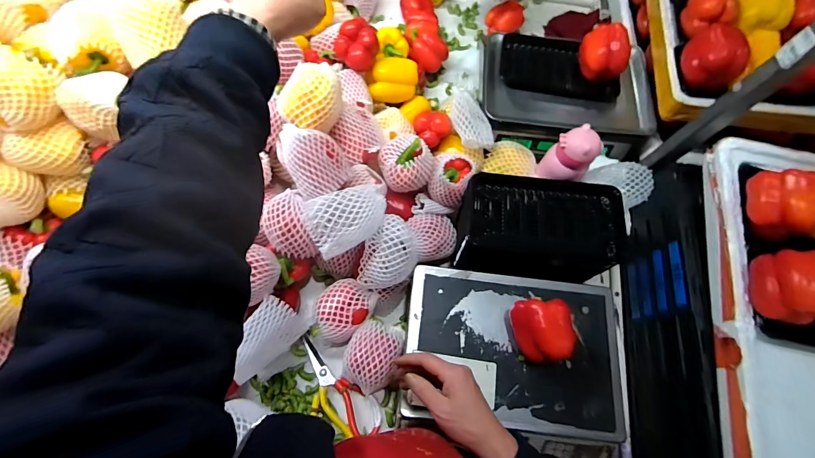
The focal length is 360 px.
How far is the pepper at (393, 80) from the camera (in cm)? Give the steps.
Endpoints: (368, 83), (418, 83)
True size ≈ 10.0 cm
Size in the image = 418 - 368 = 50 px
Depth = focal length · true size / size in the image = 360 · 10.0 / 50 = 72.0 cm
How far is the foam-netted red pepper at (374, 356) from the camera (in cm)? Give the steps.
Endpoints: (393, 325), (363, 393)
True size ≈ 12.4 cm
Size in the image = √((393 - 363)² + (393 - 325)²) = 74 px
Depth = focal length · true size / size in the image = 360 · 12.4 / 74 = 60.3 cm
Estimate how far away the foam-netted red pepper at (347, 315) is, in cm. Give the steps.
Endpoints: (369, 290), (324, 341)
True size ≈ 11.9 cm
Size in the image = √((369 - 324)² + (341 - 290)²) = 68 px
Depth = focal length · true size / size in the image = 360 · 11.9 / 68 = 63.0 cm
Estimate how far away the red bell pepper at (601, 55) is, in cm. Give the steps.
Endpoints: (604, 23), (604, 80)
True size ≈ 11.2 cm
Size in the image = 80 - 23 = 57 px
Depth = focal length · true size / size in the image = 360 · 11.2 / 57 = 70.7 cm
